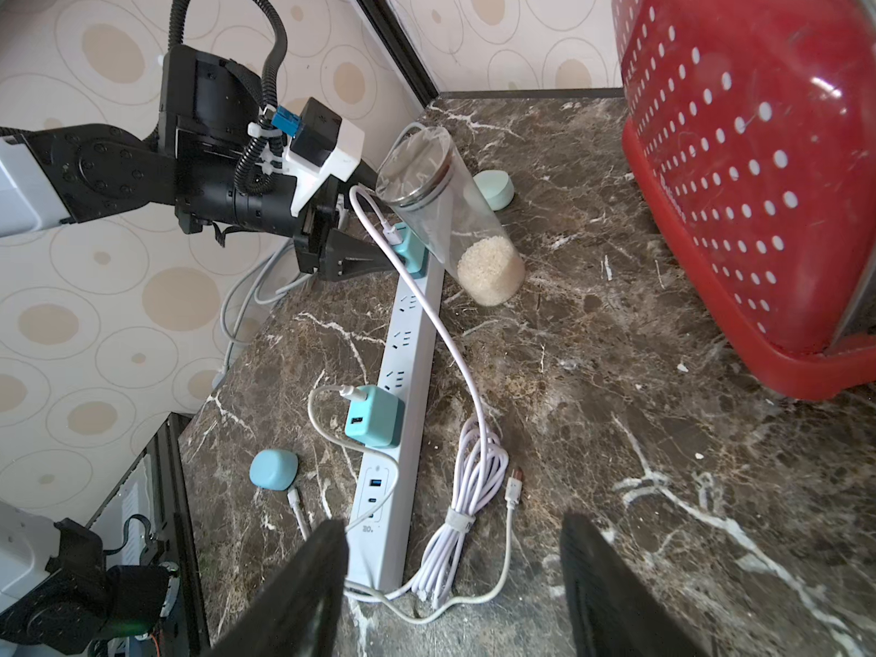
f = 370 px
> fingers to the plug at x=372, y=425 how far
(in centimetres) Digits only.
21.4
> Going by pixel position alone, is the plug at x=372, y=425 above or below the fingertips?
above
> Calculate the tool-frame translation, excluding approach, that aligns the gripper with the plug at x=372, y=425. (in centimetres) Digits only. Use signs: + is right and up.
[-6.7, -11.2]
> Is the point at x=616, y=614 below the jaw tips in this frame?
yes
